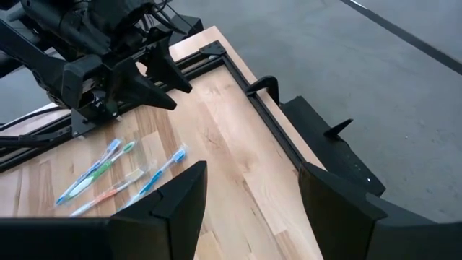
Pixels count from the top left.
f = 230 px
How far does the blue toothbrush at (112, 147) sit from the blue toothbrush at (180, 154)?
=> About 18.3 centimeters.
